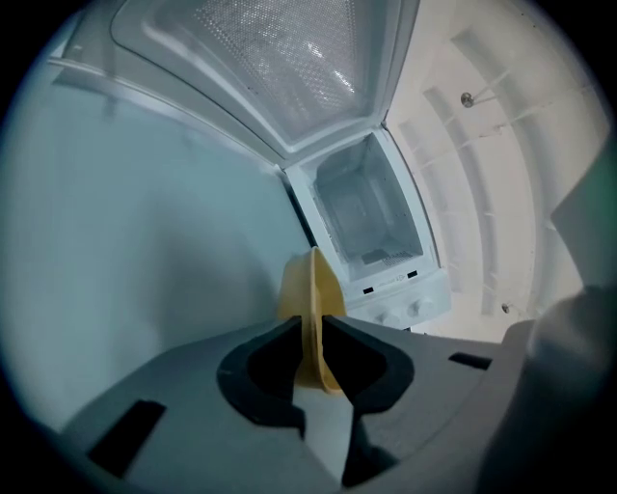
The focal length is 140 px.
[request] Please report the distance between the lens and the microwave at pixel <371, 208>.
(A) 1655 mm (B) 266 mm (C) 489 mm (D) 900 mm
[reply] C
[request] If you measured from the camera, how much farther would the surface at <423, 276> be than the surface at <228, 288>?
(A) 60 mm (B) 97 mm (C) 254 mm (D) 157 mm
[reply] D
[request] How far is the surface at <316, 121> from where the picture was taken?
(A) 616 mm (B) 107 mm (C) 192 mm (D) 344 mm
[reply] C
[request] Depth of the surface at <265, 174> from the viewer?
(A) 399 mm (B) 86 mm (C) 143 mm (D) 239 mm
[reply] D
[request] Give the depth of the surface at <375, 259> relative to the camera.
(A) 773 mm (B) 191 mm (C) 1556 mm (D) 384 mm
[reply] D
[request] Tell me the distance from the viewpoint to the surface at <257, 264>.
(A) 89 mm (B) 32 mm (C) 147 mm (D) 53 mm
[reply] C
